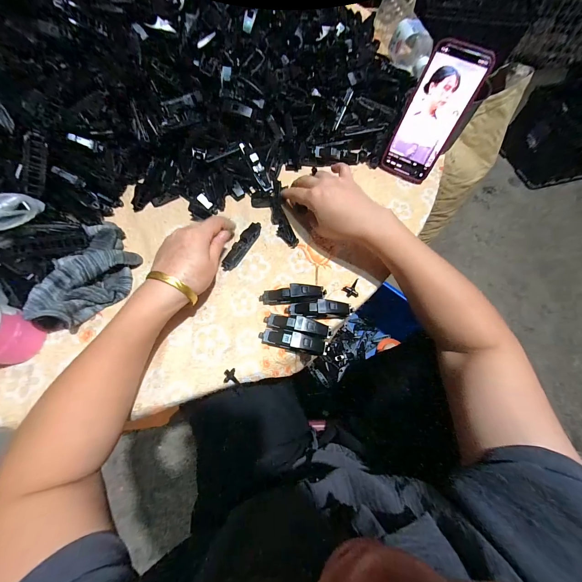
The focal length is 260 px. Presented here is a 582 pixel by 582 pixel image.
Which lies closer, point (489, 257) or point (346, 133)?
point (346, 133)

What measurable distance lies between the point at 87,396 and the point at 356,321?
972mm

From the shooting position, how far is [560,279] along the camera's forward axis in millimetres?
1180

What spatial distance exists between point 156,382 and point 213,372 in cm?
6.1

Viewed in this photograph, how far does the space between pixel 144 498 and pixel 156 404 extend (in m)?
0.875

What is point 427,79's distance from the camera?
35.0cm

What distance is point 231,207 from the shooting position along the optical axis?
38.5cm

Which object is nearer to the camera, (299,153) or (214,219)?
(214,219)

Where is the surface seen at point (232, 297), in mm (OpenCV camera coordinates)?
(-75, 8, 333)

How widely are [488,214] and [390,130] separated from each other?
3.645ft

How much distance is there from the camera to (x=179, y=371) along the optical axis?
0.964 feet

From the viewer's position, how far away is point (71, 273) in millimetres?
302

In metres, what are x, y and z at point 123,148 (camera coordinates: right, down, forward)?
(-0.231, -0.196, 0.356)

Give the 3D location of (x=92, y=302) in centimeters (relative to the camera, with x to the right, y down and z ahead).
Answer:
(-23.8, 1.4, 31.0)

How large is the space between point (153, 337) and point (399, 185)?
405mm

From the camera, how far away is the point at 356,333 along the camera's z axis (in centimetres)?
108.2

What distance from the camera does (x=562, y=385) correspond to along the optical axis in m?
1.156

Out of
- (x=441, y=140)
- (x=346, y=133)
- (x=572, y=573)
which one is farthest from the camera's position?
(x=346, y=133)

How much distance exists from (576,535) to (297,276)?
12.06 inches

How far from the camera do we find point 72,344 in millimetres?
304

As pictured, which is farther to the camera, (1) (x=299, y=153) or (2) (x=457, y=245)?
(2) (x=457, y=245)

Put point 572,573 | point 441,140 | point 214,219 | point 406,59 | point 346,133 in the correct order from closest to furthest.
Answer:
point 572,573 → point 214,219 → point 441,140 → point 346,133 → point 406,59

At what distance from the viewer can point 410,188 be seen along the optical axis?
40.7cm
